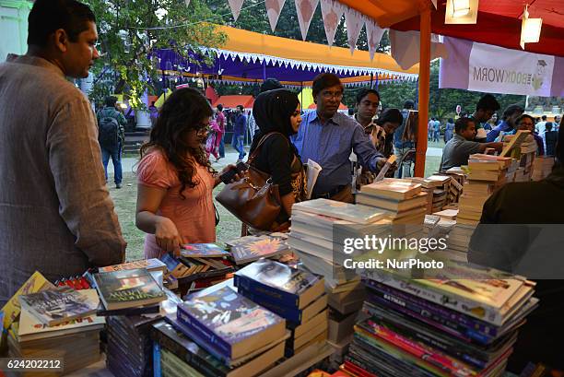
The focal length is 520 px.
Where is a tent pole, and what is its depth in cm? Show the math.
Pixel: (424, 89)
Edge pixels: (420, 176), (429, 3)
Apparent size = √((429 − 420)² + (176 − 3)²) = 173 px
True size ≈ 137.3 cm
Depth = focal length × true size ÷ apparent size = 520 × 137.3 ÷ 173 = 412.7 cm
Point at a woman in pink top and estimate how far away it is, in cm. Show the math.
Pixel: (176, 177)
Edge pixels: (170, 251), (185, 88)
Apparent size = √((185 − 170)² + (251 − 88)²) = 164 px
True size ≈ 75.4 cm
Depth = focal length × true size ÷ apparent size = 520 × 75.4 ÷ 164 = 239.1 cm
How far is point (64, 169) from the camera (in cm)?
180.9
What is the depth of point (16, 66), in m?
1.874
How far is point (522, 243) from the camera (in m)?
1.858
